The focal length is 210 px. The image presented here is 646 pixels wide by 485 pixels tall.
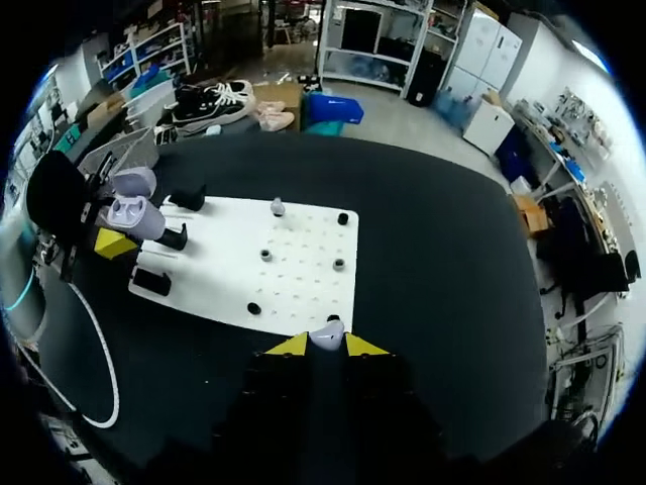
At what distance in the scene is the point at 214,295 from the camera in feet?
0.68

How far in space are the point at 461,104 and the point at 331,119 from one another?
2.11 m

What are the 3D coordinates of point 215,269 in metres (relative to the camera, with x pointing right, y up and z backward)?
(-0.128, -0.018, -0.220)

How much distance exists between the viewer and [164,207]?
0.25 m

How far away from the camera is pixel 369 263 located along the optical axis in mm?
247

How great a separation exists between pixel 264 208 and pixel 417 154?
1.019 ft

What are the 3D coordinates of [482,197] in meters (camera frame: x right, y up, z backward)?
(0.311, 0.112, -0.333)

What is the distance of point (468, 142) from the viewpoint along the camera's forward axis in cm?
190.1

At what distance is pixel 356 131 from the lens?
1652 mm

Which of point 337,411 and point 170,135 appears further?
point 170,135

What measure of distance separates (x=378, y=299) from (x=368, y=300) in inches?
0.42

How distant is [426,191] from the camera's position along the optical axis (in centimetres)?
31.4

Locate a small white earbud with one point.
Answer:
(327,333)

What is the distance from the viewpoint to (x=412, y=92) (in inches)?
81.71

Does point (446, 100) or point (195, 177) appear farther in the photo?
point (446, 100)

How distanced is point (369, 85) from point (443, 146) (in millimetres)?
1570

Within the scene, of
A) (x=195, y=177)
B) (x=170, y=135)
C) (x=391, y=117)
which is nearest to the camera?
(x=195, y=177)

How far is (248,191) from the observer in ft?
0.93
